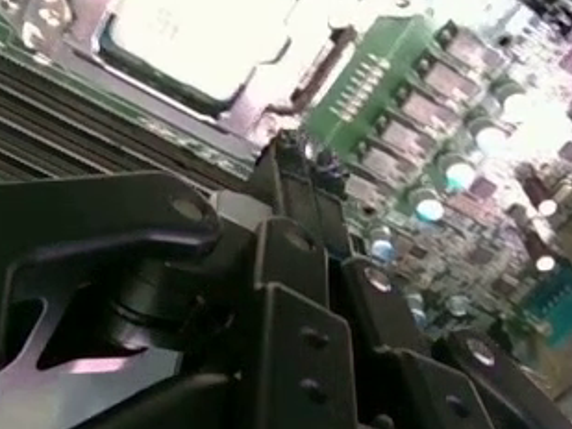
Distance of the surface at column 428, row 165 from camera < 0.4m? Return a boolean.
True
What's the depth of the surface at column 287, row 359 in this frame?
Approx. 0.085m
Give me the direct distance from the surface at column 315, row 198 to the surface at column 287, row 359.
Approx. 0.064m
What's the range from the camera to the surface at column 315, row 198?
Approx. 0.146m
